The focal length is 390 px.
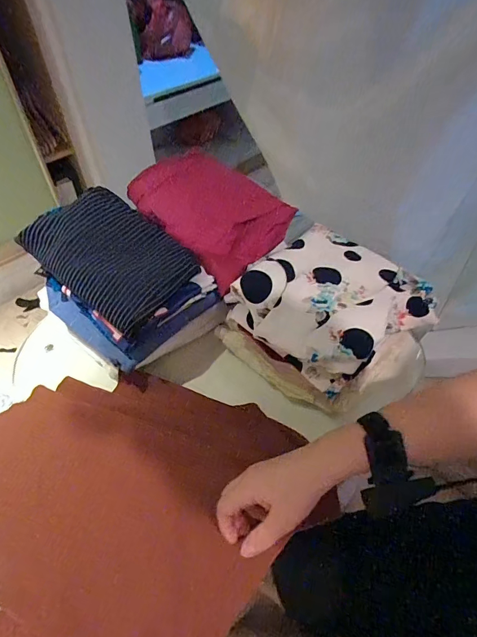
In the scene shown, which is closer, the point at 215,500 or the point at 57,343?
the point at 215,500

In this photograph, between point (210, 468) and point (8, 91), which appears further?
point (8, 91)

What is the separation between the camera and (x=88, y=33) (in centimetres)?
104.0

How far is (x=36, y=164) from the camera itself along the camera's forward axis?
4.232 feet

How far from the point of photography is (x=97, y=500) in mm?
466

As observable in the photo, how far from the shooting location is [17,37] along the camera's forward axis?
101.4 centimetres

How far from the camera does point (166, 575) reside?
1.437ft

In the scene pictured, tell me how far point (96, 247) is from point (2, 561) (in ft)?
1.268

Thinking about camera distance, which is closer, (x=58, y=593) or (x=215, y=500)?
(x=58, y=593)

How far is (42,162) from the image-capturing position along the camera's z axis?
4.240 ft

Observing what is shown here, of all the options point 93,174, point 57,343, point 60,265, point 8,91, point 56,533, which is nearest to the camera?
point 56,533

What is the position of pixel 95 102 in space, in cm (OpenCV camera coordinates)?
(-44.8, -67.7, 121.9)

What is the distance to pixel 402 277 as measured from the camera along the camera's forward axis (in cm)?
59.0

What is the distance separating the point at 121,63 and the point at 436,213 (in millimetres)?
970

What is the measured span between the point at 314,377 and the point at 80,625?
367mm

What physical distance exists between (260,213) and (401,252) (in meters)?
0.625

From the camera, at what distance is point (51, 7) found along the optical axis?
970 millimetres

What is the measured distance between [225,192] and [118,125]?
925 mm

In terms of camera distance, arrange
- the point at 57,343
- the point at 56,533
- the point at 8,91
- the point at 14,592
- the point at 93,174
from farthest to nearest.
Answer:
the point at 93,174, the point at 8,91, the point at 57,343, the point at 56,533, the point at 14,592

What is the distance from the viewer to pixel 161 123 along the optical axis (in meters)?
1.286

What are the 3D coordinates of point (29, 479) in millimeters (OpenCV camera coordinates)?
(-245, 189, 457)

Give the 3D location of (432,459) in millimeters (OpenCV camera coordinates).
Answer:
(195, 141, 390)

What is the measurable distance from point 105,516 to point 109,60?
118.8cm
